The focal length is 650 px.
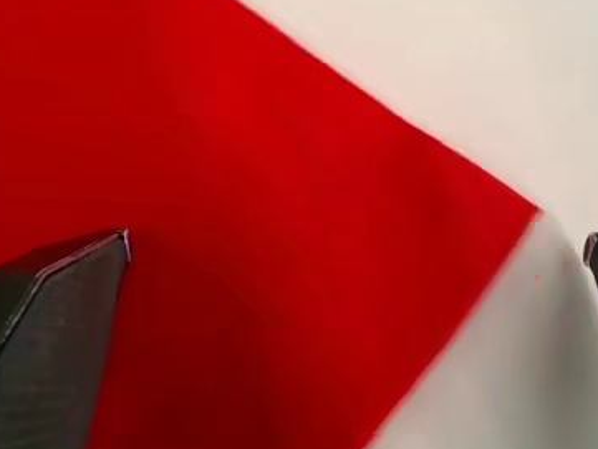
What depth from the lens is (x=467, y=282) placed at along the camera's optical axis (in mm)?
101

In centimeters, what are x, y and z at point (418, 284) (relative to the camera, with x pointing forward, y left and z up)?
(10.0, -1.8, -0.9)

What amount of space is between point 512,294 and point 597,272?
1.5 centimetres

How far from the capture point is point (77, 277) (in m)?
0.080

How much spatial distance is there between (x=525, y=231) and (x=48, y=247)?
2.79 inches

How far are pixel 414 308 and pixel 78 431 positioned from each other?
49 millimetres

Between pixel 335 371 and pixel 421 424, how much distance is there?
0.051 ft

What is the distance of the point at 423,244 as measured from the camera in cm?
10.1

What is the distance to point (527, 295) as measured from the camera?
0.101 meters

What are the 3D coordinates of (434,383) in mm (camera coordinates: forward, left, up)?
(98, -20, -24)

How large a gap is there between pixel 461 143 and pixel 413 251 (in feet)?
0.066

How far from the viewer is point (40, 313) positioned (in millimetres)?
70

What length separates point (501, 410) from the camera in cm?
9.8

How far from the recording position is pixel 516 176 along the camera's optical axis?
104 millimetres

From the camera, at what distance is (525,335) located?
0.100 m

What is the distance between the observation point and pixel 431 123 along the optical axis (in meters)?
0.106

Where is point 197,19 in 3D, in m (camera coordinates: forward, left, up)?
(0.111, 0.017, 0.035)
